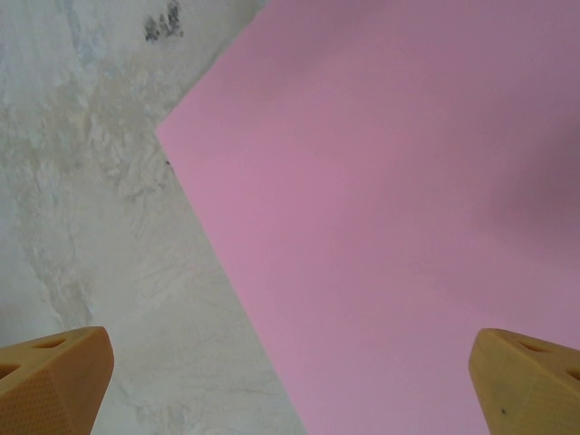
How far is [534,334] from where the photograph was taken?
4.81 inches

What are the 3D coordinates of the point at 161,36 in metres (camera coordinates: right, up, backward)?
(-0.066, 0.093, -0.184)

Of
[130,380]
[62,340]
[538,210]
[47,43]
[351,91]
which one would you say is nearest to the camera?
[62,340]

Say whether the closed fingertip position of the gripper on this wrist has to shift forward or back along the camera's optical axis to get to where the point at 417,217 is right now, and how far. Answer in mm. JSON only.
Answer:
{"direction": "forward", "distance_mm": 41}

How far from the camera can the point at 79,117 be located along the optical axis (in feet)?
0.81

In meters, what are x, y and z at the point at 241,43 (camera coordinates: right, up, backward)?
(-0.021, 0.077, -0.159)

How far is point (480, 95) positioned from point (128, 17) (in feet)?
0.61

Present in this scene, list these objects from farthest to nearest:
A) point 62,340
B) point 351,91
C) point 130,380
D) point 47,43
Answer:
1. point 130,380
2. point 47,43
3. point 351,91
4. point 62,340

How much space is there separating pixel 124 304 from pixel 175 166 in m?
0.13

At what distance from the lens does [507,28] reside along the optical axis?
0.349 ft

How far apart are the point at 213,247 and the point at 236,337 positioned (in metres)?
0.06

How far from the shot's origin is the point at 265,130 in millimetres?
163

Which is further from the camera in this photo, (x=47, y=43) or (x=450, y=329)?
(x=47, y=43)

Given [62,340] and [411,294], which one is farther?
[411,294]

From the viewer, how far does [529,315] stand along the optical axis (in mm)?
122

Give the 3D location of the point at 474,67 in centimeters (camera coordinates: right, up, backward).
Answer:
(6.0, 4.7, -11.3)

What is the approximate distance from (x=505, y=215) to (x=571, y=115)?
34 mm

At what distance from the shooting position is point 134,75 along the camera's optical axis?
203 millimetres

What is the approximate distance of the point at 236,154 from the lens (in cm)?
17.6

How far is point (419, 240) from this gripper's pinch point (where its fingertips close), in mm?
70

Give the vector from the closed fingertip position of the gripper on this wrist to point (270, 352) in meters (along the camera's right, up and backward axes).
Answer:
(-0.010, -0.041, -0.102)

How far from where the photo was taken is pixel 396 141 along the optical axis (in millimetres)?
132

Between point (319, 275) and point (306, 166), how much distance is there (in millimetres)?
51

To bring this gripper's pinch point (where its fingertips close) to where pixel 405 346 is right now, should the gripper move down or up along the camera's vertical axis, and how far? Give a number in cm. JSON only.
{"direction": "down", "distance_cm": 2.2}

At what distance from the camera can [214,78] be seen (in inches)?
6.78

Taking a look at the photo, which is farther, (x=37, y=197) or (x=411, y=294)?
(x=37, y=197)

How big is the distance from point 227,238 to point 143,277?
0.303 ft
